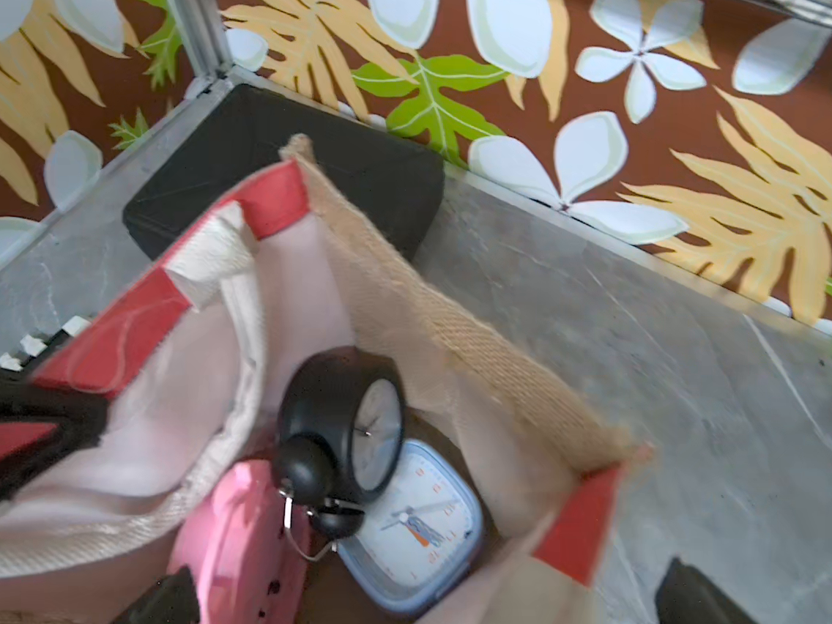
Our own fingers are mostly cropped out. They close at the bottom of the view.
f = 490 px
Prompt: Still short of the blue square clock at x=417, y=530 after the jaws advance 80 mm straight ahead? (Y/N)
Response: Y

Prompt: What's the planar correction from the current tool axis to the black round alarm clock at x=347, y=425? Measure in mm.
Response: left: 40 mm, down: 83 mm

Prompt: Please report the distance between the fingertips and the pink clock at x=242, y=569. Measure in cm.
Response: 18.9 cm

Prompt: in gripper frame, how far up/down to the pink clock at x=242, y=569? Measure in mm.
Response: down: 128 mm

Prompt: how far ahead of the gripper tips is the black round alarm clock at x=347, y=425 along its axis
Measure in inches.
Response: 6.3 in

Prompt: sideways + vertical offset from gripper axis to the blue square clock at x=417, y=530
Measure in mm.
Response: left: 1 mm, down: 177 mm

